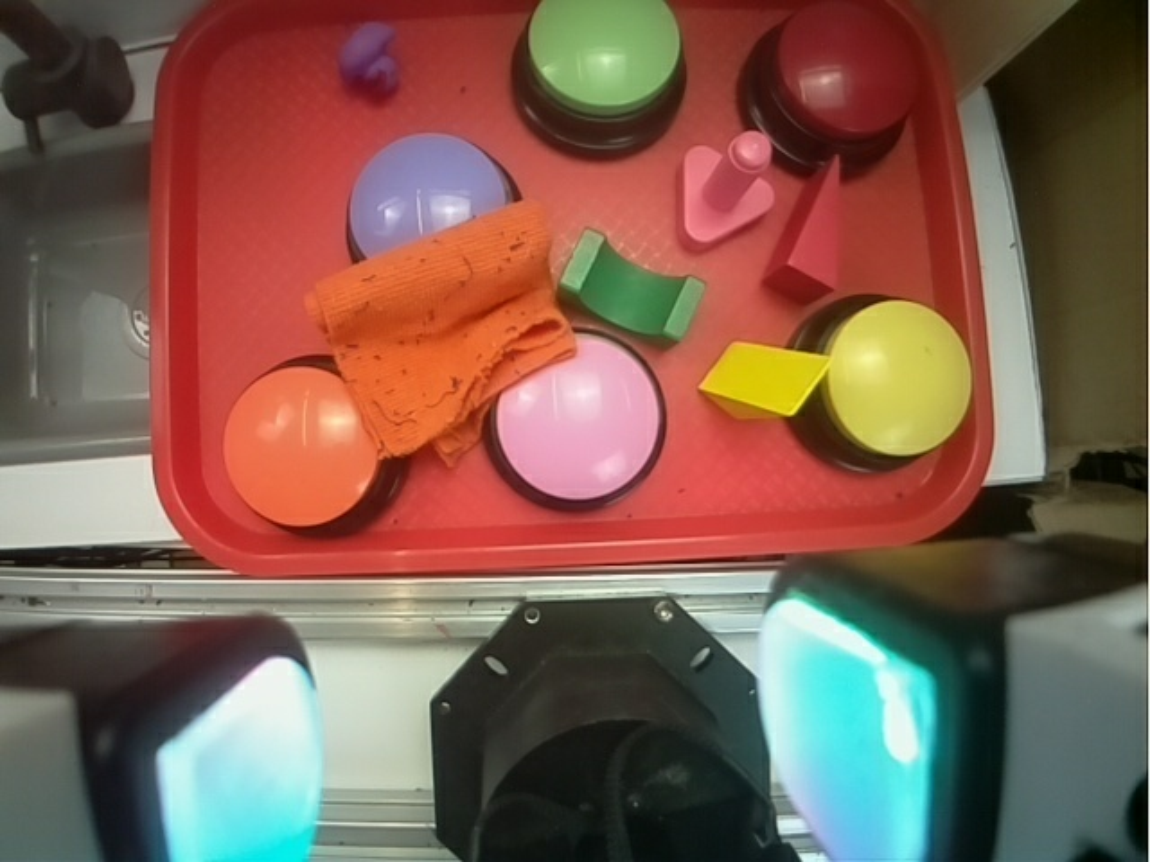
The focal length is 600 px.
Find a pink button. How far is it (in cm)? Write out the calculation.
Pixel: (579, 415)
Opposite edges: (512, 486), (651, 372)
Size in the image = sqrt((651 - 512)**2 + (486 - 372)**2) = 180 px
Real size ~ 8.0 cm
Distance = focal length * real size / size in the image = 600 * 8.0 / 180 = 26.7 cm
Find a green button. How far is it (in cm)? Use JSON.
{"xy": [604, 52], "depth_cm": 26.3}
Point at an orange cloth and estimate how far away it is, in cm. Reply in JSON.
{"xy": [441, 327], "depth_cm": 26.2}
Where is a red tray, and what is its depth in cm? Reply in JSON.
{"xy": [198, 360], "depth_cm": 28.9}
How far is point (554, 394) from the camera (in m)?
0.258
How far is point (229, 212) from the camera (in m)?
0.291
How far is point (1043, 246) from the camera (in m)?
0.303
